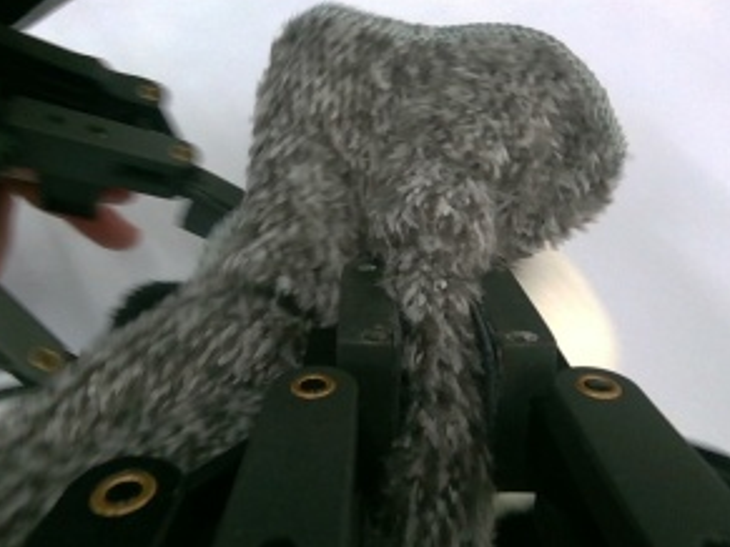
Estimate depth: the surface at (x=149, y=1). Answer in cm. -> about 29.4 centimetres
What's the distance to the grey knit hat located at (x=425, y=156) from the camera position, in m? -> about 0.102 metres
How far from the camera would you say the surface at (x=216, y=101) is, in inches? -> about 10.7 inches
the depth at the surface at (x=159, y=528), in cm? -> about 5.2 centimetres
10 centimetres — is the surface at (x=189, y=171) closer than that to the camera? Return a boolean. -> false
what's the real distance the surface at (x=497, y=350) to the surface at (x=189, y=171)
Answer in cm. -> about 13.1 centimetres
